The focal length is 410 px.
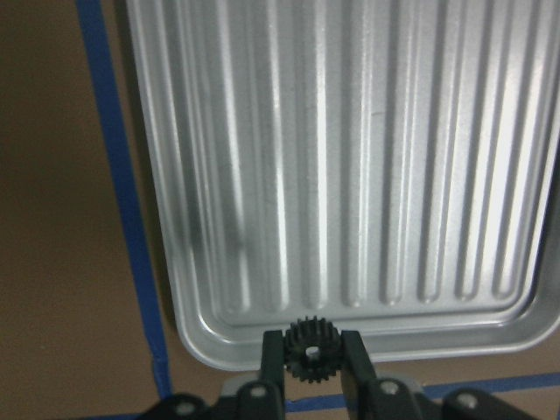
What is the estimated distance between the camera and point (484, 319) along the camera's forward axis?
222mm

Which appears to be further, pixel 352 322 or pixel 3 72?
pixel 352 322

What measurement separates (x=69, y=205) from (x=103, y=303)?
0.054 metres

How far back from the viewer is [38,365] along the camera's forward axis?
0.220m

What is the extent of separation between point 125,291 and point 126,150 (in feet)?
0.241

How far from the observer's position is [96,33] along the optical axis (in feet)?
0.553

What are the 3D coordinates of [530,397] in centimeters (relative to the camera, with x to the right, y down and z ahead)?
(15.0, 11.4, 24.4)

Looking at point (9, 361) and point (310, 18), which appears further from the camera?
point (9, 361)

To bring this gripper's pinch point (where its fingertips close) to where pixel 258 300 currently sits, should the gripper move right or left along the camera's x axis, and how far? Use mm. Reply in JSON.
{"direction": "left", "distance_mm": 24}

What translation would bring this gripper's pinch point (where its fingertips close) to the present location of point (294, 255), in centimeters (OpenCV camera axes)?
(-0.5, -3.5, 4.3)

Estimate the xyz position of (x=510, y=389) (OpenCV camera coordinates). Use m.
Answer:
(0.136, 0.107, 0.241)

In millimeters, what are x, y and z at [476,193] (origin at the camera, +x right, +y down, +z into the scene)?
(95, -8, 198)

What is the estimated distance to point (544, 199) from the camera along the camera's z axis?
20.1 centimetres

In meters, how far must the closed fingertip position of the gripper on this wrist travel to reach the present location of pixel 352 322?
0.064

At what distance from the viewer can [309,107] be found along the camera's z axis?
0.181 metres

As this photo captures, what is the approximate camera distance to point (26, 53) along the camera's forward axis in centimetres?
17.0

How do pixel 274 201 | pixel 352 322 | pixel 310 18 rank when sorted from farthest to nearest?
pixel 352 322, pixel 274 201, pixel 310 18

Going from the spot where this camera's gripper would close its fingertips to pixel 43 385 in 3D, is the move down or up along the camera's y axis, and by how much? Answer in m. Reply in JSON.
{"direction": "down", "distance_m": 0.040}

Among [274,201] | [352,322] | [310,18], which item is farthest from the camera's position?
[352,322]

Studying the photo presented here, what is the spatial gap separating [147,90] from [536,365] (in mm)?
257

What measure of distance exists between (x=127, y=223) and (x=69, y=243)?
0.031 meters

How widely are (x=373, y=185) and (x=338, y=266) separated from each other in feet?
0.148

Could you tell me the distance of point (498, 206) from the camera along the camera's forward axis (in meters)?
0.201

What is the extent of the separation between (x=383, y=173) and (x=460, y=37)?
0.066 meters

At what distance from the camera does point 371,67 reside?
0.580ft

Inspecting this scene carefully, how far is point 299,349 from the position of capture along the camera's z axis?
0.143 m

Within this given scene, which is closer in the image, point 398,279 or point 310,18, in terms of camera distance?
point 310,18
